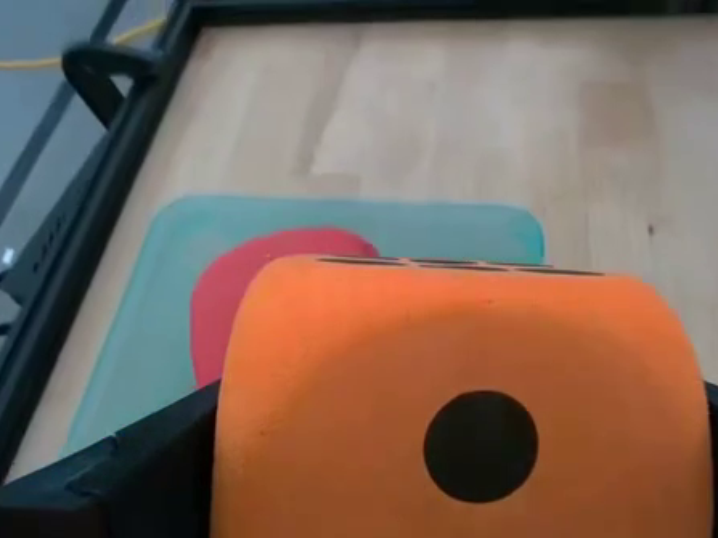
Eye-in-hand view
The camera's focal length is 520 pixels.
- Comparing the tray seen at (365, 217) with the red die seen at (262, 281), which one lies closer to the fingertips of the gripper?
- the red die
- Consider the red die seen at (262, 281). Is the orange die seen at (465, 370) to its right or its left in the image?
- right
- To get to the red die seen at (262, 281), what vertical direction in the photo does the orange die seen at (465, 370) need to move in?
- up
